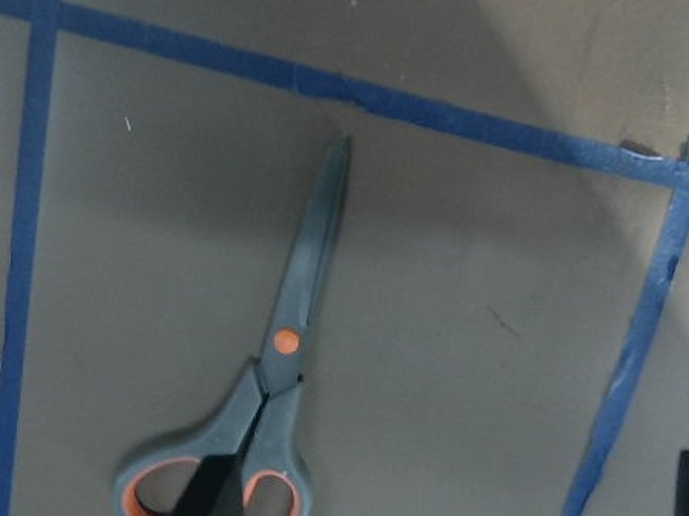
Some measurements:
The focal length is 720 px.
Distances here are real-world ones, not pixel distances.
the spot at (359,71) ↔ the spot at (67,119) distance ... 11 centimeters.
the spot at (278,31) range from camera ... 26 centimeters.
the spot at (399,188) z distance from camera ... 26 centimeters.
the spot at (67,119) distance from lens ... 28 centimeters.
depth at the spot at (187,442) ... 29 centimeters.
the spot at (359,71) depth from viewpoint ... 26 centimeters.
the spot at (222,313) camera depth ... 28 centimeters.
